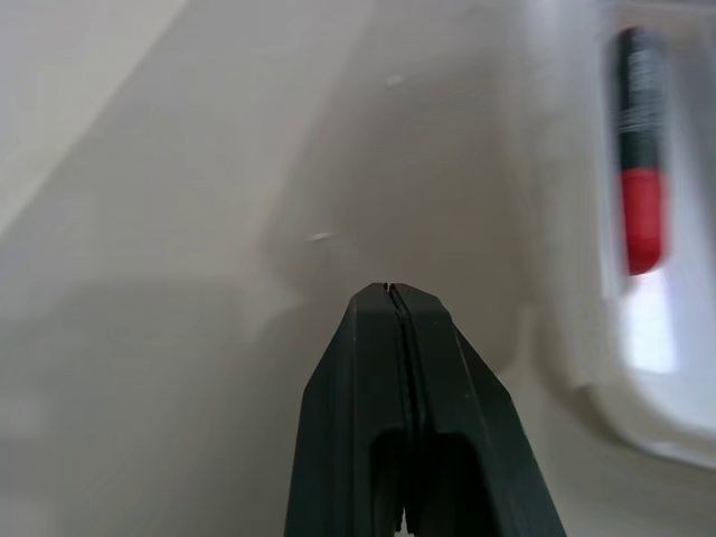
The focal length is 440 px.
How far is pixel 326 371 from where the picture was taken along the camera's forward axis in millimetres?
68

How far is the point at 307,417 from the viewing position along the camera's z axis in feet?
0.200

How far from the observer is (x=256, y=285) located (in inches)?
4.67

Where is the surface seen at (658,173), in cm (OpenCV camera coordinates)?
(8.5, -2.7, 12.5)

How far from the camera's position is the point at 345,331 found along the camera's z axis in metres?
0.075

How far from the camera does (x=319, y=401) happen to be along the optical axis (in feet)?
0.208

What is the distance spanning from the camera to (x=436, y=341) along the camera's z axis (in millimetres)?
68

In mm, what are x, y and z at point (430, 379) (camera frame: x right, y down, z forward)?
(10, 16, 62)

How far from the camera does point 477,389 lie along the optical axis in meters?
0.064

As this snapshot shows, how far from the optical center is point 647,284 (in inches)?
4.82

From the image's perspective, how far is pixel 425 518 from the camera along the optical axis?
6.3 cm

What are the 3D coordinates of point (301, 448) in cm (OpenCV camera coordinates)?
(-0.7, 2.3, 5.8)
